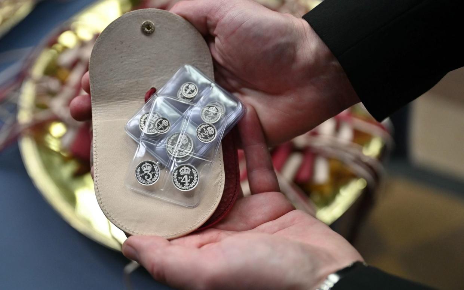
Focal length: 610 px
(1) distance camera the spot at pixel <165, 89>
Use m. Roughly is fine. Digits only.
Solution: 0.42
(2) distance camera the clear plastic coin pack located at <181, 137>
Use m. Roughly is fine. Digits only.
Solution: 0.41
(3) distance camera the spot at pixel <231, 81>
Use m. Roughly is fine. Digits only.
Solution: 0.45
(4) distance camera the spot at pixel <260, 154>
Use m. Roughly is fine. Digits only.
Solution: 0.43
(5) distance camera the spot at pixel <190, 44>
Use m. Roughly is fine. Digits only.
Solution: 0.43
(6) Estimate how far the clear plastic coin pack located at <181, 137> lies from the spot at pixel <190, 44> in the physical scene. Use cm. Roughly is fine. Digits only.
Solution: 7
